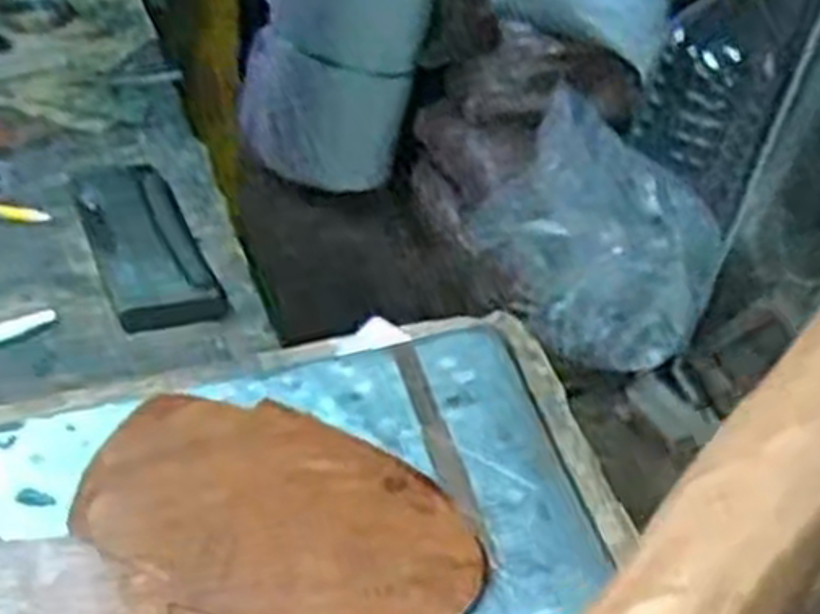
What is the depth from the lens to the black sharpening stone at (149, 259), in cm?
68.3
